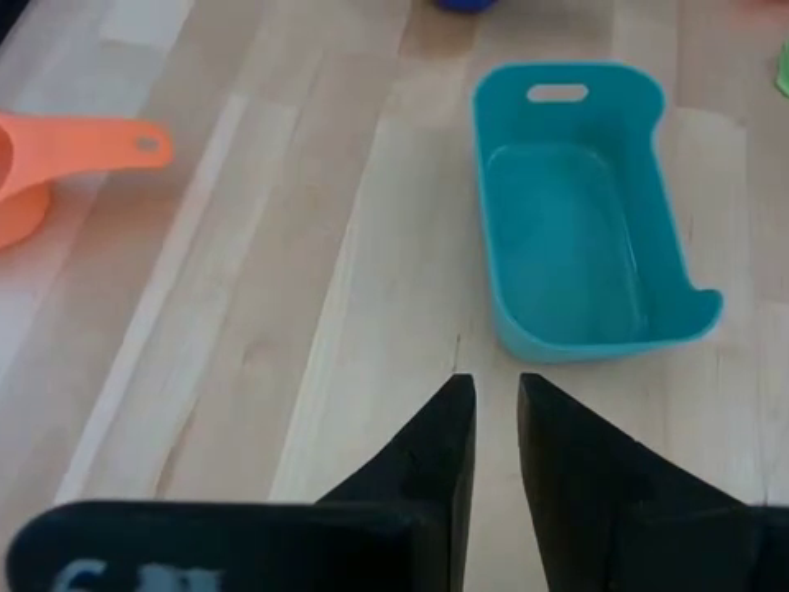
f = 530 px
The teal basket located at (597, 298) left of the gripper?
(A) Yes (B) No
B

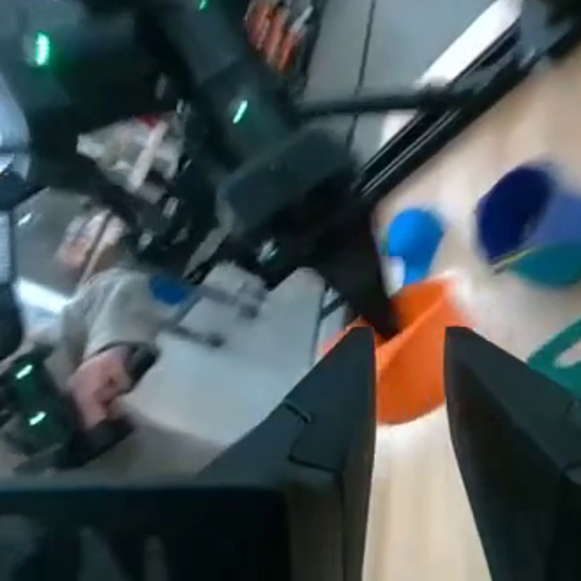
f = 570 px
The dark blue measuring cup located at (550, 228) left of the gripper?
(A) Yes (B) No
B

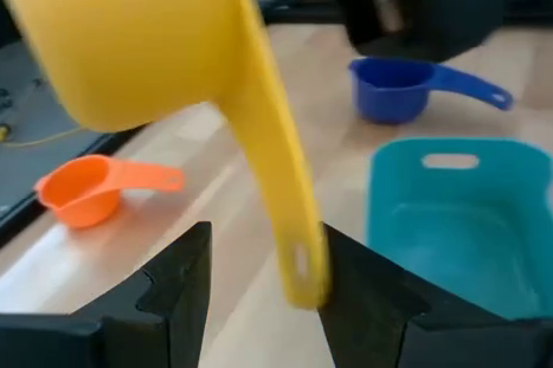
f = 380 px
The blue cup located at (393, 82) left of the gripper?
(A) No (B) Yes
A

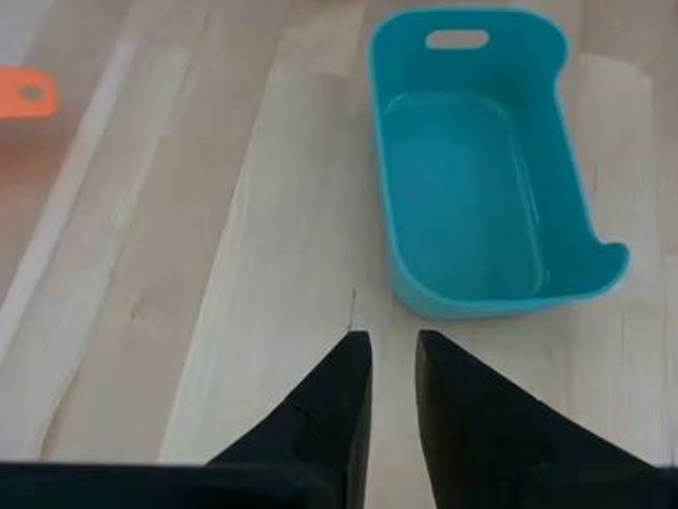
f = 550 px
The teal basket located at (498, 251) left of the gripper?
(A) Yes (B) No
B

